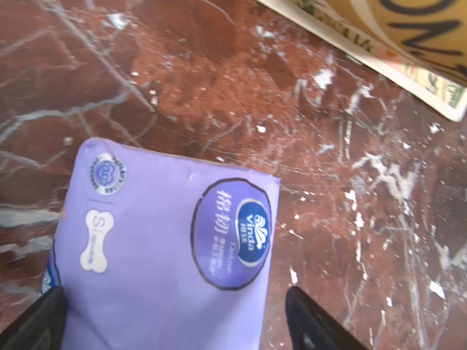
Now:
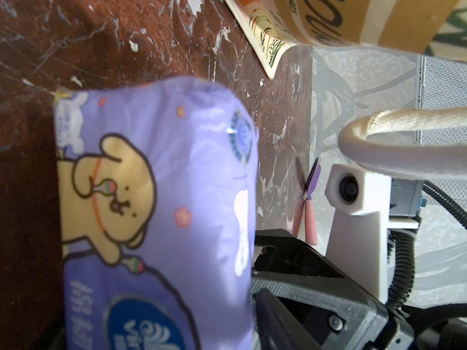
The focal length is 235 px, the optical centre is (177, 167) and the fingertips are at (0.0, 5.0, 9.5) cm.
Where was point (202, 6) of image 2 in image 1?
[333, 78]
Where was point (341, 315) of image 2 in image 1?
out of view
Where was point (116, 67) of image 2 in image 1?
[246, 145]
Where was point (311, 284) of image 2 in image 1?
out of view
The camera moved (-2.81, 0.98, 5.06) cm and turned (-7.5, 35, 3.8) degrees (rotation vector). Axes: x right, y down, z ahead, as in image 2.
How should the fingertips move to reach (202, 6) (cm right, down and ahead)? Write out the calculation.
Match in image 1: (333, 78)
Lens distortion: small, but non-square pixels can throw off triangulation
Depth ≈ 18.2 cm
Right of the camera ≈ 1.9 cm
Down from the camera ≈ -11.7 cm
Offset = (right, down, depth) - fingertips = (1.9, -11.7, 18.2) - (0.0, 5.0, 9.5) = (1.9, -16.7, 8.7) cm
Is that point where the fingertips would close? no
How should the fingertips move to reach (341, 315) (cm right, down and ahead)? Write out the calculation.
Match in image 1: out of view, so can't triangulate
Depth ≈ 13.4 cm
Right of the camera ≈ 9.4 cm
Down from the camera ≈ 7.9 cm
Offset = (right, down, depth) - fingertips = (9.4, 7.9, 13.4) - (0.0, 5.0, 9.5) = (9.4, 2.9, 3.9) cm
Is that point where the fingertips would close? no
